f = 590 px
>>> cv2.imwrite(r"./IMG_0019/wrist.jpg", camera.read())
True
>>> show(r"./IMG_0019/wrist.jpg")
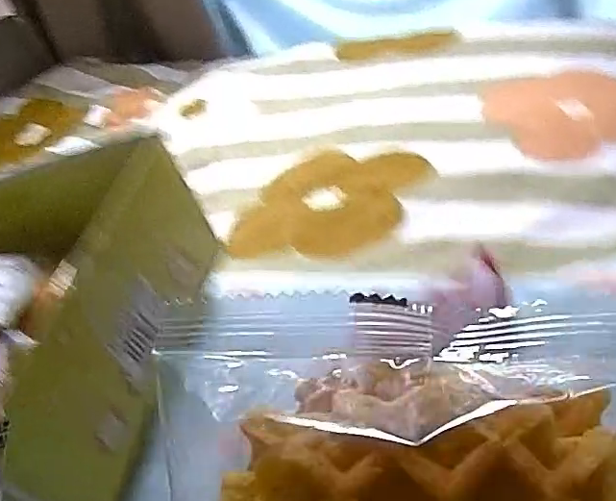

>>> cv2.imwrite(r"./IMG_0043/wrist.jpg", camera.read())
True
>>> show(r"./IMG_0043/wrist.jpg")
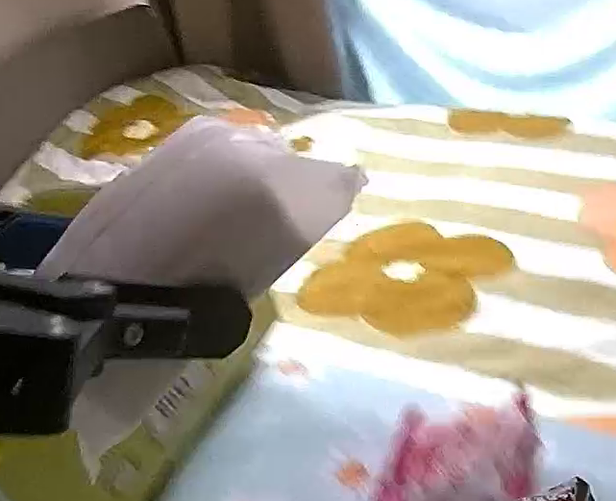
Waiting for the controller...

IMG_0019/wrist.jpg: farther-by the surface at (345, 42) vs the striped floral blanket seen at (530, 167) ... 19.4 inches
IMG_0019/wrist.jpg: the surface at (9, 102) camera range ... 56.7 inches
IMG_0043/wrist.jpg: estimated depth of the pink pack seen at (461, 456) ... 11.3 inches
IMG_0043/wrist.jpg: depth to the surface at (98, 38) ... 63.2 inches
